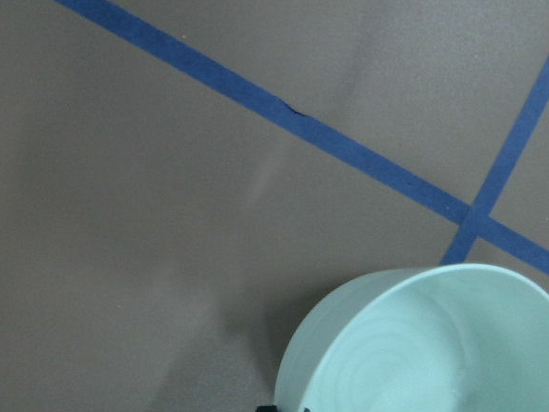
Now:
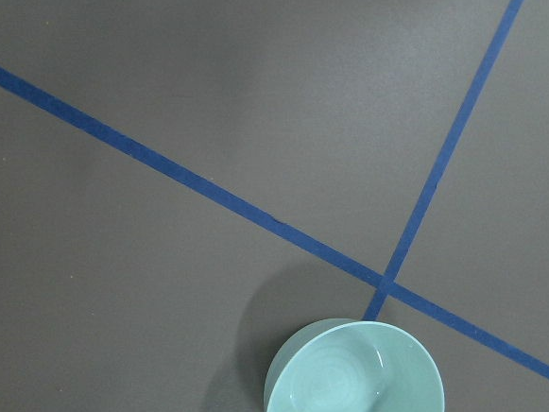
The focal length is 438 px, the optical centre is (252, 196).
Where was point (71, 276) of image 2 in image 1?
out of view
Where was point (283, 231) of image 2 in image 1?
[304, 127]
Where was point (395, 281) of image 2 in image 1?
[491, 215]
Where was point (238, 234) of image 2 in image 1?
[230, 132]
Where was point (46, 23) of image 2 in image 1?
out of view
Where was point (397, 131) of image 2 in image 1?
out of view
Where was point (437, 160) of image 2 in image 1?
out of view
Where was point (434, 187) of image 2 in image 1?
out of view
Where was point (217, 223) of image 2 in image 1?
[195, 112]
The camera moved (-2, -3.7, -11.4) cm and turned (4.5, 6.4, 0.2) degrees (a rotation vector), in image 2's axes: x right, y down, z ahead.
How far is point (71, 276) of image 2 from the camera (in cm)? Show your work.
Match in image 1: out of view, so can't triangulate
Estimated depth ≈ 26.9 cm
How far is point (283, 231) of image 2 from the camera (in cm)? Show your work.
Match in image 1: (304, 127)
Lens distortion: small
With the camera's turn undone = (304, 127) rotated by (-4.5, -6.4, -0.2) degrees = (254, 162)
Disparity in y = 162 - 231 = -69 px
Pixels from centre = 162 - 196 = -34 px
Depth = (focal length · move down - pixels from centre · move ahead) / disparity = (438 · (-3.7) - (-34) · (-11.4)) / (-69) = (-1620.6 - 387.6) / (-69) = -2008.2 / (-69) = 29.1 cm
